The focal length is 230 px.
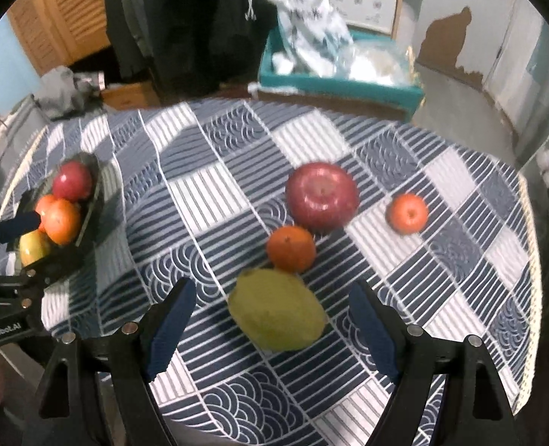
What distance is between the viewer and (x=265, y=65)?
41.2 centimetres

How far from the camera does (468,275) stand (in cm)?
20.8

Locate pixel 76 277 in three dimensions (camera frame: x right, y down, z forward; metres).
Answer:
(-0.275, 0.076, 0.233)

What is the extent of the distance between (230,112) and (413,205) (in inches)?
10.40

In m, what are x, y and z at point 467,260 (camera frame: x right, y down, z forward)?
(0.242, 0.047, 0.216)

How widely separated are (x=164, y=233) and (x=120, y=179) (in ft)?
0.477

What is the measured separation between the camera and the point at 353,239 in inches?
9.66

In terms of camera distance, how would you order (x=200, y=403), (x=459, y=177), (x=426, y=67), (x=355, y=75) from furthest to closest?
(x=426, y=67) > (x=355, y=75) > (x=459, y=177) > (x=200, y=403)

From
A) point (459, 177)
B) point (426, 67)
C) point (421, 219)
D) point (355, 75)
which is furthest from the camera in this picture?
point (426, 67)

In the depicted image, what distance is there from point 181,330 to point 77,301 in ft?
0.833

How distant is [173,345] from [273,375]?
0.456 feet

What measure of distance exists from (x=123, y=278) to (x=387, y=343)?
24.8cm

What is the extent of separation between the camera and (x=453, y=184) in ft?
0.834

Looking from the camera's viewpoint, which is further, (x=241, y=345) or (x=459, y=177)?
(x=459, y=177)

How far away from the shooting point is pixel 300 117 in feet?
0.939

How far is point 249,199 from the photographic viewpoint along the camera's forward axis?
264 millimetres

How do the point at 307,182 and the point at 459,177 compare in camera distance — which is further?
the point at 459,177

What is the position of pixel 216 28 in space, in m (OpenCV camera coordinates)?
(-0.148, -0.503, 0.437)

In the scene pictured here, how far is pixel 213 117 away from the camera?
0.300 m

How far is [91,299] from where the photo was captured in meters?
0.211

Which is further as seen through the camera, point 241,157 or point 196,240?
point 241,157

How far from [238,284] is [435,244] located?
0.230 metres

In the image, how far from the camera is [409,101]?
1.254ft
